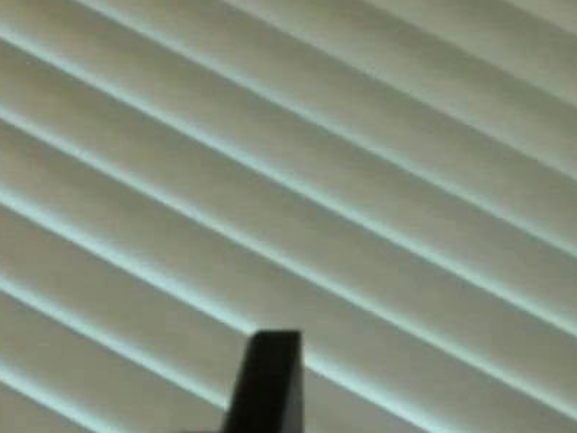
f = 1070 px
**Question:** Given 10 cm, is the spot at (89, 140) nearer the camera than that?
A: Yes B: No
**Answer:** B

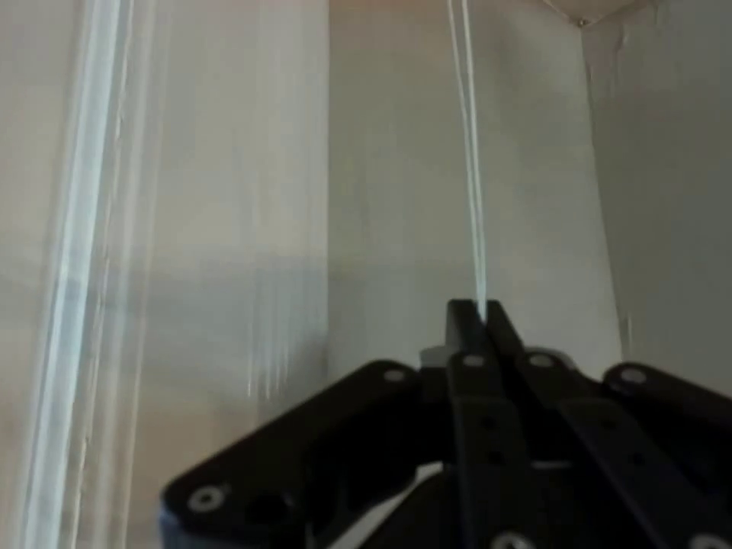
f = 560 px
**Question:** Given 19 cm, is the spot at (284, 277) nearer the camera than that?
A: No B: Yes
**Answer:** A

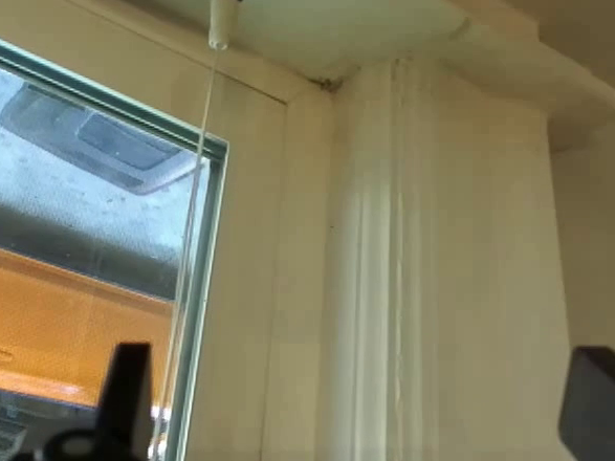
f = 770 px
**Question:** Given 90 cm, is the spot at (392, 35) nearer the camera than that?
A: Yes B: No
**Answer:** A

